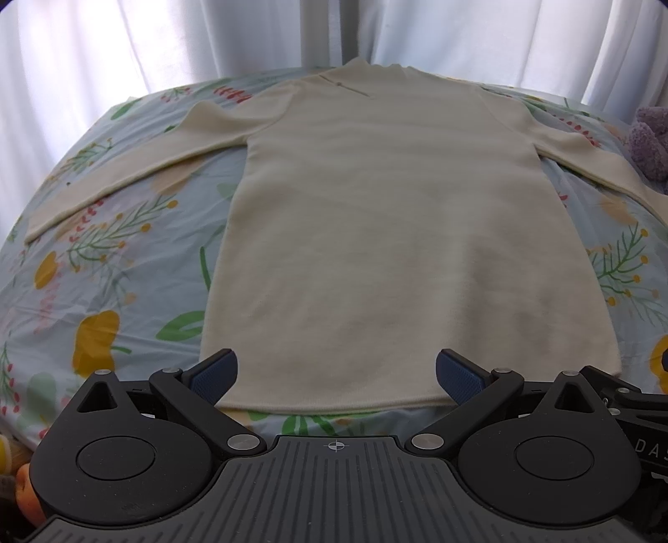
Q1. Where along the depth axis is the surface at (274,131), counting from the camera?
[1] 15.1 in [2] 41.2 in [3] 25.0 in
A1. [1]

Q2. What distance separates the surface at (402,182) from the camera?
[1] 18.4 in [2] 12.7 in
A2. [2]

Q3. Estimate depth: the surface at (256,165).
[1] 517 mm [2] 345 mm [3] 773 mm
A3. [2]

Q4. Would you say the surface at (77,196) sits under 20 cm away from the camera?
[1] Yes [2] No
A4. [2]

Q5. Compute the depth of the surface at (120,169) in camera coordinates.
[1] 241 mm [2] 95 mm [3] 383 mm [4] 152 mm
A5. [3]

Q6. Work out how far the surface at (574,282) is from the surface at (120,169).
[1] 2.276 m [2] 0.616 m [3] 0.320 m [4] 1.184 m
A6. [2]

